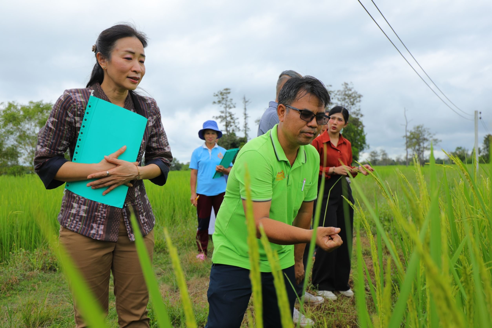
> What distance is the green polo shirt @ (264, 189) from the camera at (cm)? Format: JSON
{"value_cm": 143.9}
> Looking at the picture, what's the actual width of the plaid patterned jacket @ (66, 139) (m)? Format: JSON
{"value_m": 0.439}
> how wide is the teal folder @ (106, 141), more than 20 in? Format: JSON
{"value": false}
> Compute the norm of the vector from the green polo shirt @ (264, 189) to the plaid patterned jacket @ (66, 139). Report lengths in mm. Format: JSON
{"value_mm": 693}
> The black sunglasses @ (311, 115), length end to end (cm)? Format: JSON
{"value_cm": 16.1}
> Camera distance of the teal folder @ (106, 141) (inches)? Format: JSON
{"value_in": 59.7}
